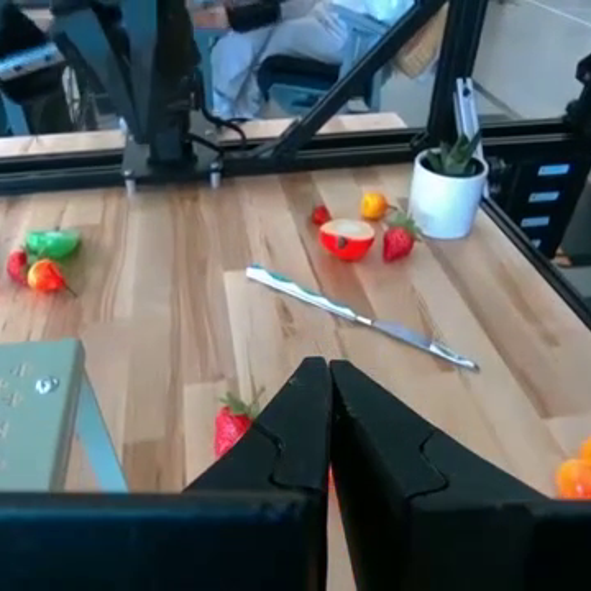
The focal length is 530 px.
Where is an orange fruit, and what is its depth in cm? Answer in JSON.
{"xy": [585, 475], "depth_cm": 33.3}
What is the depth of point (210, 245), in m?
0.577
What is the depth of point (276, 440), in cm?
7.1
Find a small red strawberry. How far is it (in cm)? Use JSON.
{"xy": [401, 235], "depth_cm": 54.2}
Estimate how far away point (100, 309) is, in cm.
49.6
